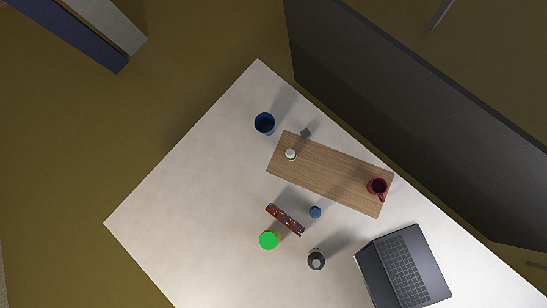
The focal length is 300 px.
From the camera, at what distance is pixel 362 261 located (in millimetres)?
1094

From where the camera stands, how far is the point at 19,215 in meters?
2.23

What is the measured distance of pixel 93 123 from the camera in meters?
2.28

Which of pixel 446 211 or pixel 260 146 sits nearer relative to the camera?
pixel 260 146

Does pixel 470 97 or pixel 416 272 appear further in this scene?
pixel 416 272

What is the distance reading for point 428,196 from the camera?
187.2 centimetres

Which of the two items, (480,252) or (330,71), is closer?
(480,252)

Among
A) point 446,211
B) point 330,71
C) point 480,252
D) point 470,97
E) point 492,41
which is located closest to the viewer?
point 470,97

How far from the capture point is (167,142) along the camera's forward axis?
2.17 metres

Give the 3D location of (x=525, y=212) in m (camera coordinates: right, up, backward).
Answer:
(1.028, -0.240, -1.203)

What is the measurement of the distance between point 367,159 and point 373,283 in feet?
1.63

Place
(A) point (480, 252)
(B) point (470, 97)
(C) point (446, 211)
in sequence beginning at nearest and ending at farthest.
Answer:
1. (B) point (470, 97)
2. (A) point (480, 252)
3. (C) point (446, 211)

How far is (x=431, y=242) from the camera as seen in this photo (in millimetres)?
1201

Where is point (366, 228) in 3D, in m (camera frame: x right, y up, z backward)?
(0.392, -0.312, -1.243)

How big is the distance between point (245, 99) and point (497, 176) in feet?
3.58

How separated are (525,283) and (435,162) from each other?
0.58 metres

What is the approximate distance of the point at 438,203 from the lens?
185.8 cm

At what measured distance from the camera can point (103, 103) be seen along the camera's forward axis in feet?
7.53

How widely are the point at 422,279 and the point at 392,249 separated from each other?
158 millimetres

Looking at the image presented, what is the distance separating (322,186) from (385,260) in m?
0.39

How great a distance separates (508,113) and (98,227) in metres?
2.89

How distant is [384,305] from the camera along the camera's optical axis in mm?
1082

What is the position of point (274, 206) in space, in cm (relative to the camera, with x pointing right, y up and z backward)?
(0.4, -21.9, -122.2)
